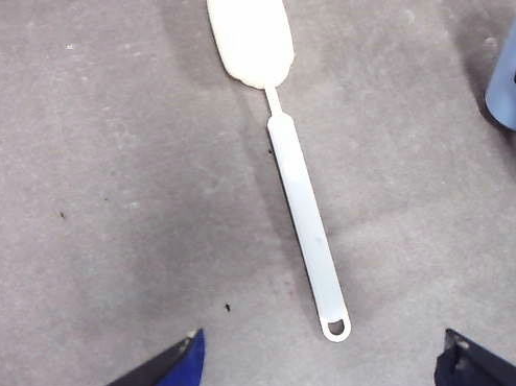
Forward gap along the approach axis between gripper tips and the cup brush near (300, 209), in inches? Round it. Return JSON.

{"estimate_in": 8}

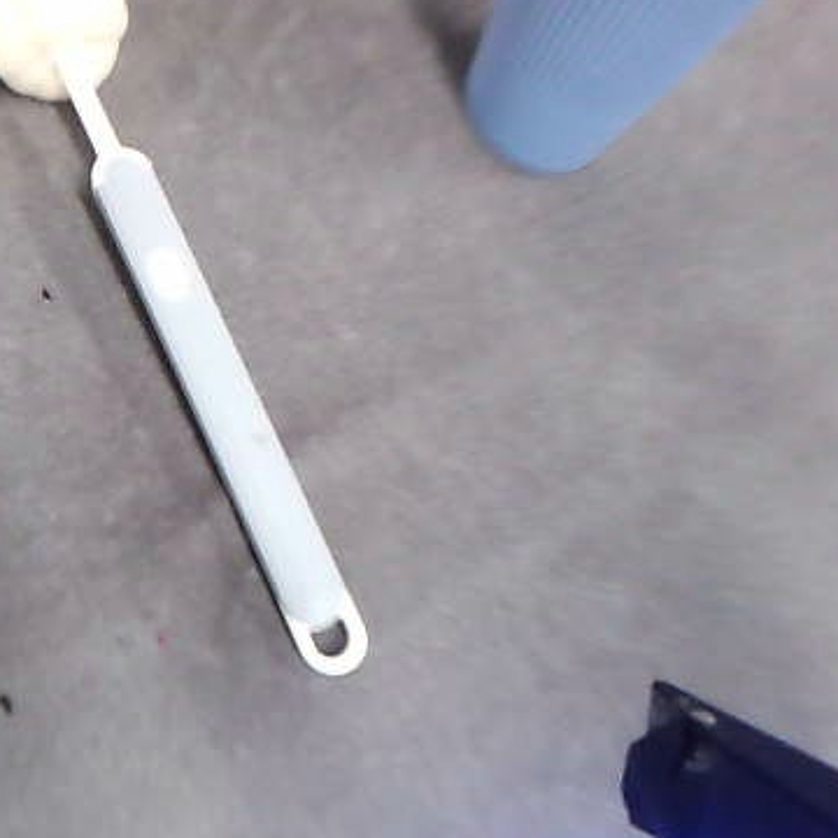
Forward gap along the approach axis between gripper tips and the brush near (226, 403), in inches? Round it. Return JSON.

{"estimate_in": 7}

